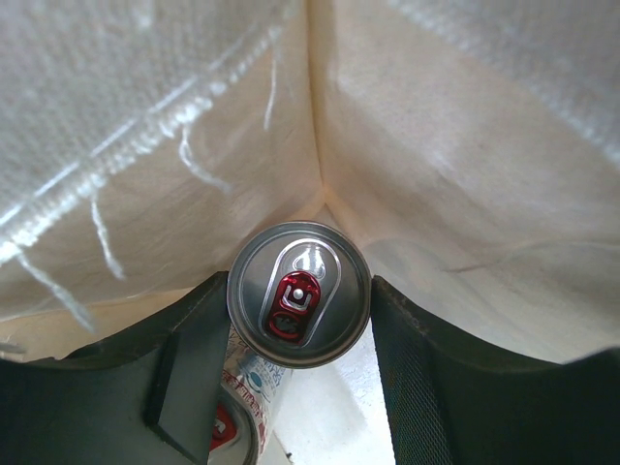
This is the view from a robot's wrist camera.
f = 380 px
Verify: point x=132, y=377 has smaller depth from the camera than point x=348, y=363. Yes
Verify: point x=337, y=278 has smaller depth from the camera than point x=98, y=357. No
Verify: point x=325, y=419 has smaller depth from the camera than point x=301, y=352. No
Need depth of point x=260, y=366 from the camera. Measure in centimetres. 14.7 centimeters, roughly.
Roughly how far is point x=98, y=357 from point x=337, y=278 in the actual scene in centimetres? 8.3 centimeters or so.
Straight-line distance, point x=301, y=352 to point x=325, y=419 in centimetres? Roughly 15.5 centimeters in a straight line.
